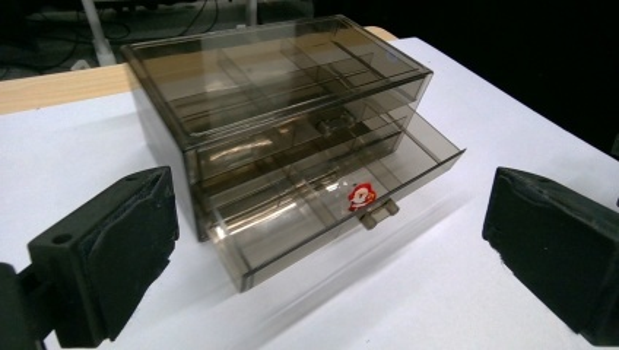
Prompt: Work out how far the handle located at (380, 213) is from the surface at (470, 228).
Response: Just about 12.7 centimeters.

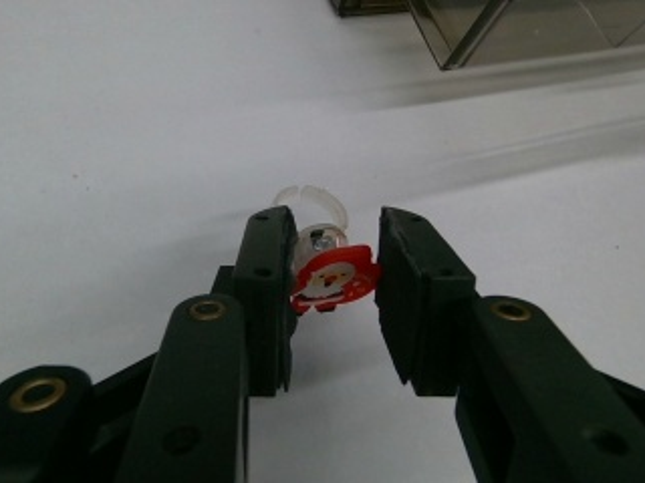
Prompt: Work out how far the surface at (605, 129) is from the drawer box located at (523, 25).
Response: Just about 9.5 centimeters.

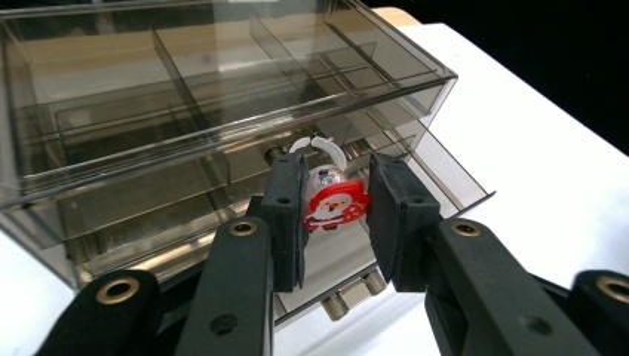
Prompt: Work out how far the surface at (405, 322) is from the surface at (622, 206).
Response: Just about 27.0 centimeters.

